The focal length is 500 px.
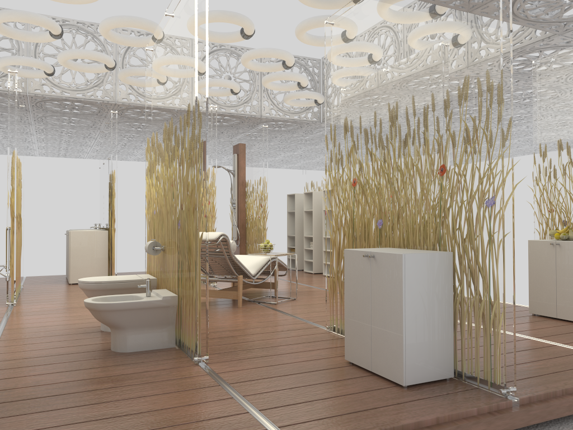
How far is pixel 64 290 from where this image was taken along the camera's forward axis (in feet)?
22.1

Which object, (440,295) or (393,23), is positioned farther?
(393,23)

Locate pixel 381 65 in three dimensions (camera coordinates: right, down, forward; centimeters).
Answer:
(66, -105, 347)

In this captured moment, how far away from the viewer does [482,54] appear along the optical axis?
8.72ft

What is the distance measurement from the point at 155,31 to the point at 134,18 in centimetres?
111

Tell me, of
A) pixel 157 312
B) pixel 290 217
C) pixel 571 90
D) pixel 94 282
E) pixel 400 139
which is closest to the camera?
pixel 400 139

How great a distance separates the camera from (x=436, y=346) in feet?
9.09

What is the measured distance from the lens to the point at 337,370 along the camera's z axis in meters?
3.02

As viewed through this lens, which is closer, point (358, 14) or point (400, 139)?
point (400, 139)

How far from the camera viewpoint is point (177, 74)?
11.9 feet

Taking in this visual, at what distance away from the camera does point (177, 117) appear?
143 inches

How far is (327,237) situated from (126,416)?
7.36ft

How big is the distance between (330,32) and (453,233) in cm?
212

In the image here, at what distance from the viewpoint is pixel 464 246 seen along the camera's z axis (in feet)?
9.09

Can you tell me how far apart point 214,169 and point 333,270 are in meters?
3.63

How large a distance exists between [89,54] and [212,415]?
539 centimetres

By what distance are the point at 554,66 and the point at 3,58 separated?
6612 millimetres

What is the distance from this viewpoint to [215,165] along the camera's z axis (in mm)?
7131

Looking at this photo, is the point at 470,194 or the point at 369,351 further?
the point at 369,351

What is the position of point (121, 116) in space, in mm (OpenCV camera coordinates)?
(-2891, -1733, 8706)

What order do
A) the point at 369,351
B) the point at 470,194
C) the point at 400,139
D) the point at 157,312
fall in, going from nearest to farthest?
the point at 470,194
the point at 369,351
the point at 400,139
the point at 157,312

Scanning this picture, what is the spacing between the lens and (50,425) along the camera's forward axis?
2.20 meters

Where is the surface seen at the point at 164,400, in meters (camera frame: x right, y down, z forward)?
(-0.62, 0.94, 2.52)
